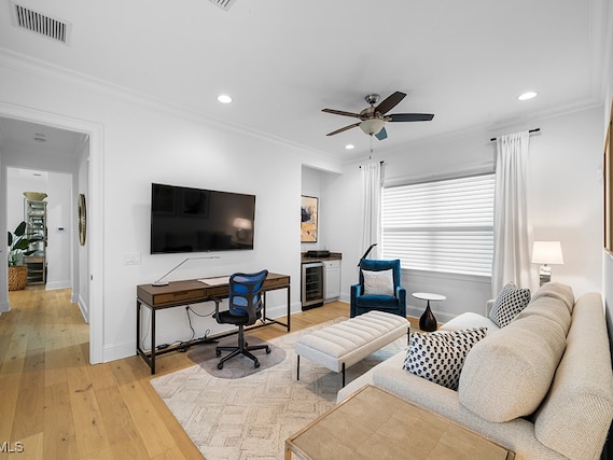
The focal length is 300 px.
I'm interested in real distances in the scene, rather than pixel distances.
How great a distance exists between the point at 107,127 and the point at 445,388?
3.51m

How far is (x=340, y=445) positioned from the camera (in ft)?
3.26

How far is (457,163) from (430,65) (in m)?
2.11

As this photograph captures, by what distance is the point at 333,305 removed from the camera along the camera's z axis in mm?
5428

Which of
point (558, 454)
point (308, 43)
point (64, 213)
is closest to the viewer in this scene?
point (558, 454)

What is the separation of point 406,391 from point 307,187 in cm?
481

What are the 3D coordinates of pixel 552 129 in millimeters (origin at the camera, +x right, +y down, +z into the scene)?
(2866, -1176, 3622)

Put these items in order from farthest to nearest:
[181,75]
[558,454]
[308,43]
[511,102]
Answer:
[511,102] → [181,75] → [308,43] → [558,454]

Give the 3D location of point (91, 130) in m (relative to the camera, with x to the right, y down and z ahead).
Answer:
(-2.11, -0.97, 2.80)

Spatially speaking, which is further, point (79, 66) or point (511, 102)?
point (511, 102)

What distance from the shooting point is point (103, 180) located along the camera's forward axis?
2.88m

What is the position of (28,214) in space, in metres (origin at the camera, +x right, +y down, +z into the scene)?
(-6.76, -0.37, 6.88)

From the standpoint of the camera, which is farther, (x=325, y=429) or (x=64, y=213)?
(x=64, y=213)

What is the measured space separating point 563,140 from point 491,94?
1135 millimetres

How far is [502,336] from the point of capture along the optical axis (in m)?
1.27

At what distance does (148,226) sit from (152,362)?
140cm

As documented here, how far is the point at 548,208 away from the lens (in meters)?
3.61

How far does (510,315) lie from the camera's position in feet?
9.57

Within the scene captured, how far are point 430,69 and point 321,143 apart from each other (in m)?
2.29

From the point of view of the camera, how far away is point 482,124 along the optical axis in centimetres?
402

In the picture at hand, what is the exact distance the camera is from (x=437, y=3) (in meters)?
1.93

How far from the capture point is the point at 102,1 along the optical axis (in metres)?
1.83

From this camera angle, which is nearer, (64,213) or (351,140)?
(351,140)
